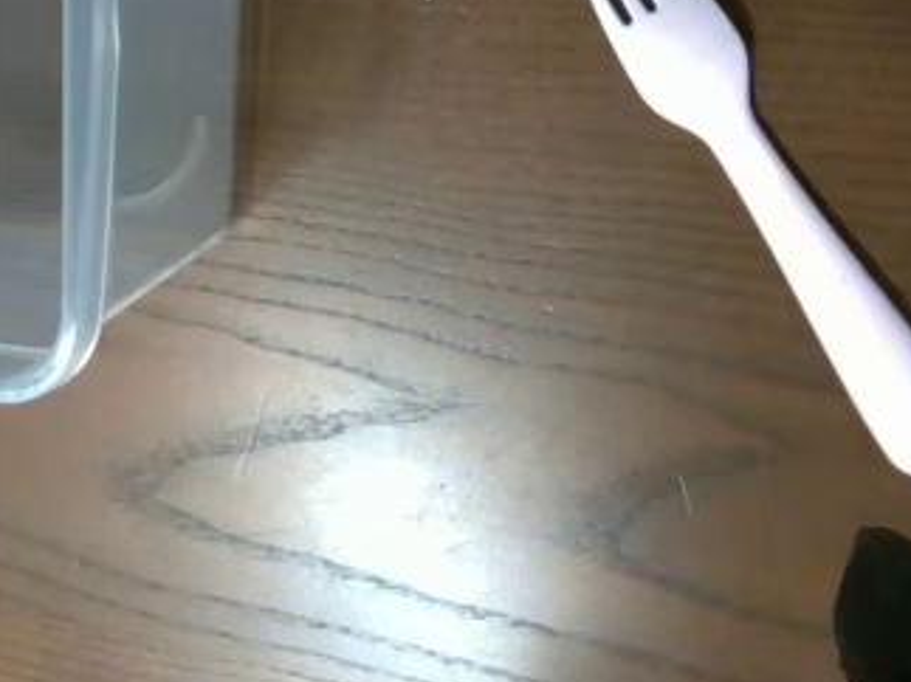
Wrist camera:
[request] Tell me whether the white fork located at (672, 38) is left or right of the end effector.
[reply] The answer is right.
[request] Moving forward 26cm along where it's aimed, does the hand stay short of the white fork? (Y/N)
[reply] N
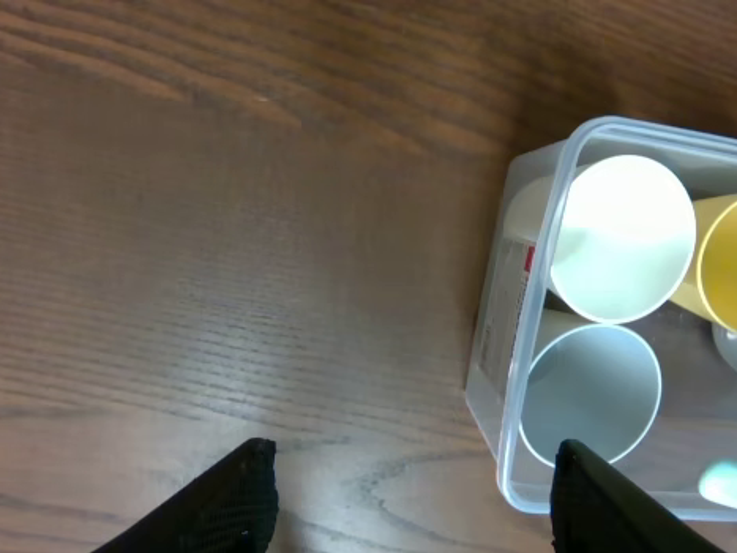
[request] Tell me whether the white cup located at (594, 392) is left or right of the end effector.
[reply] The answer is right.
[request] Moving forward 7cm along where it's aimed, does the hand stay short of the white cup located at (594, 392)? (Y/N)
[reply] Y
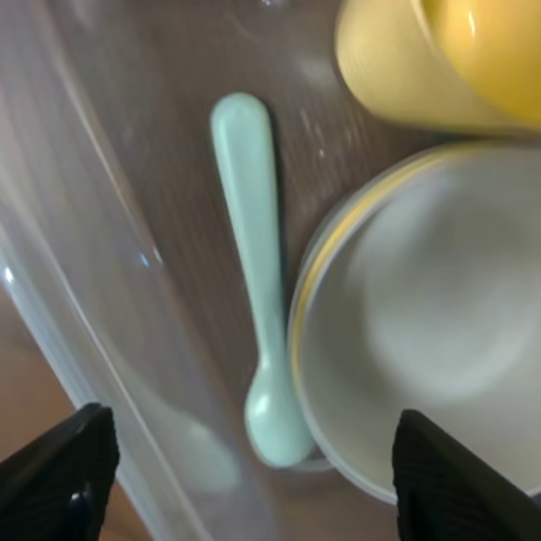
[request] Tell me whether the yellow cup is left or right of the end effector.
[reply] The answer is right.
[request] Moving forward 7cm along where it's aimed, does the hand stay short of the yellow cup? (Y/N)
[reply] N
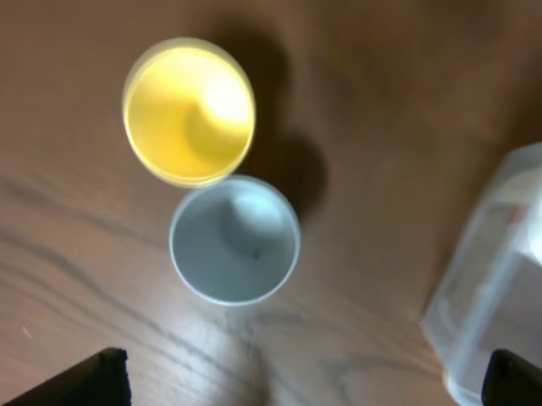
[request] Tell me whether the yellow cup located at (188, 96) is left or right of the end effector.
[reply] The answer is left.
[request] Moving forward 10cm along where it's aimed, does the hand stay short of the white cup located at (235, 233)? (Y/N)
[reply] Y
